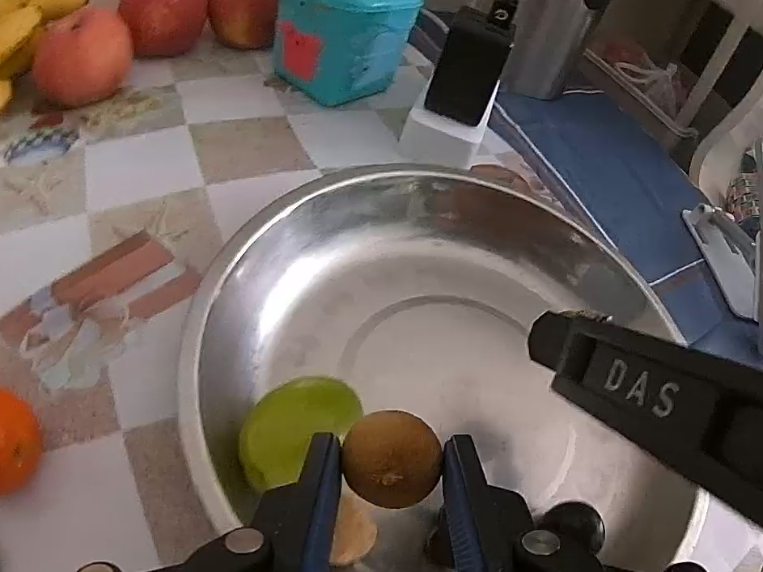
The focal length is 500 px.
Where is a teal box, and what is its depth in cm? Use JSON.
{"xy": [347, 19], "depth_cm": 26.5}
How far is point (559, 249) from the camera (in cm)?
25.9
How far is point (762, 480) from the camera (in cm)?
4.9
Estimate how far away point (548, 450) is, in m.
0.211
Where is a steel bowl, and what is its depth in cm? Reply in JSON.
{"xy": [397, 281], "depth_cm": 24.5}
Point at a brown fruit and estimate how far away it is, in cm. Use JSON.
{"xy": [392, 456], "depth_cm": 11.4}
